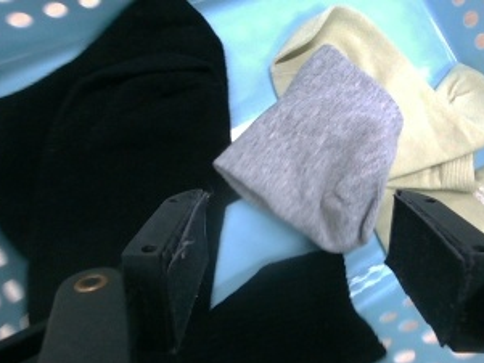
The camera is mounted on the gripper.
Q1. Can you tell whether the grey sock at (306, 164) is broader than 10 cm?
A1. no

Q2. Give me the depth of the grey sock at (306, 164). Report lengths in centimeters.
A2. approximately 16.2 cm

